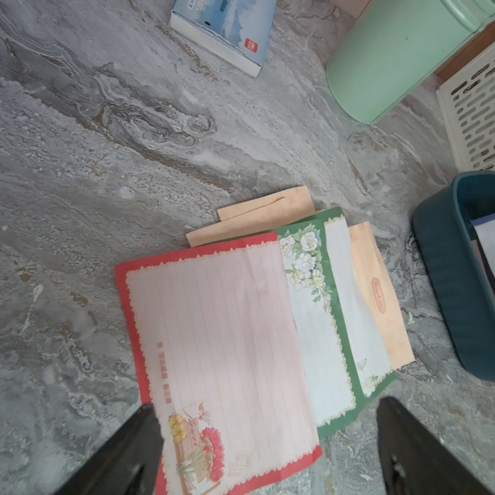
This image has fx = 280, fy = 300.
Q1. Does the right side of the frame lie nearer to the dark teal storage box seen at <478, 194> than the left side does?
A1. yes

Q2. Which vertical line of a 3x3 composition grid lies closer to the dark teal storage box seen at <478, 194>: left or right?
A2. right

